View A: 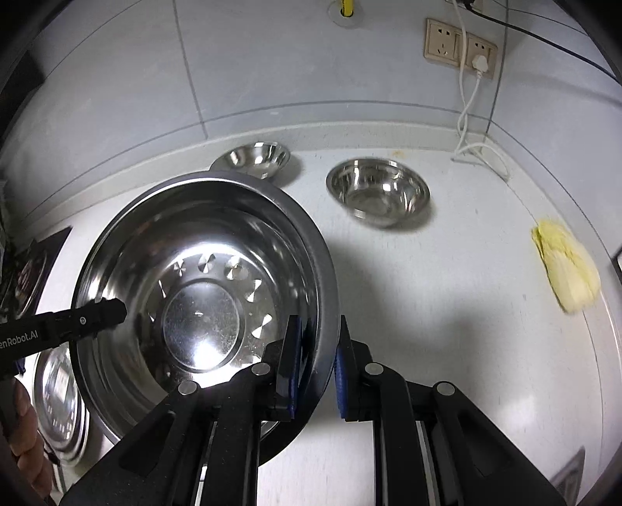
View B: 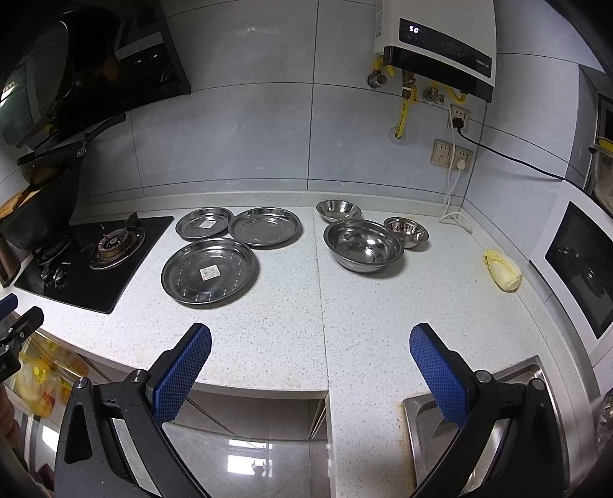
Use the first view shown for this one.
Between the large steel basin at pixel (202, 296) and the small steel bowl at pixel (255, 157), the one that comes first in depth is the large steel basin.
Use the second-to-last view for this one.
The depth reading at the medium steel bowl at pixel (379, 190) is 30.1 cm.
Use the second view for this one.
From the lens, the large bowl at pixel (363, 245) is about 55.8 cm away.
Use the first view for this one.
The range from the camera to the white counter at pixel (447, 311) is 20.7 cm.
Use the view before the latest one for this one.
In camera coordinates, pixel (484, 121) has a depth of 34.8 cm.
